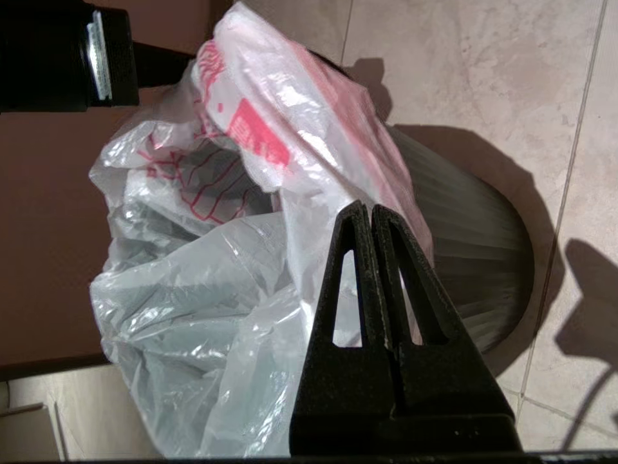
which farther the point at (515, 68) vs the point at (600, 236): point at (515, 68)
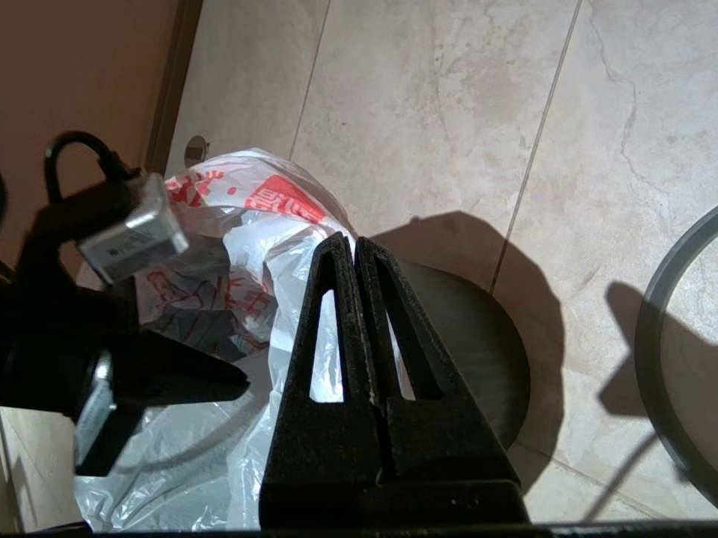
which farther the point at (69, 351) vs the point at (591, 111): point at (591, 111)
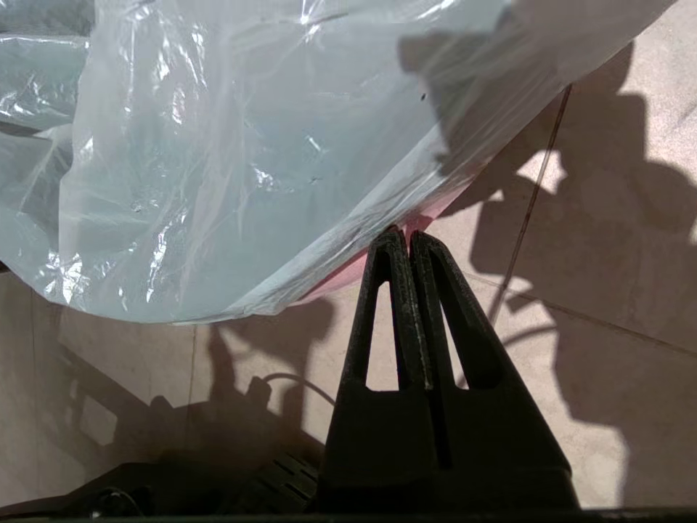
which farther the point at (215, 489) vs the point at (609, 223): point at (215, 489)
